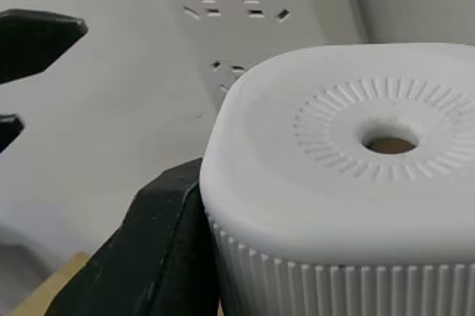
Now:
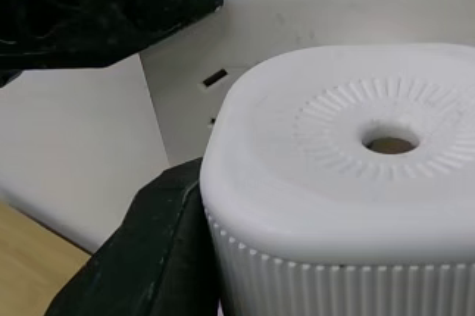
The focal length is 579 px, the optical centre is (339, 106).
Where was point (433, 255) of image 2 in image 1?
moved
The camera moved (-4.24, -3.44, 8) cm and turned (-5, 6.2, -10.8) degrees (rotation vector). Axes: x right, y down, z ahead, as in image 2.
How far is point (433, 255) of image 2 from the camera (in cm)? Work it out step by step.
Match in image 1: it moved, so can't triangulate
Depth ≈ 6.6 cm
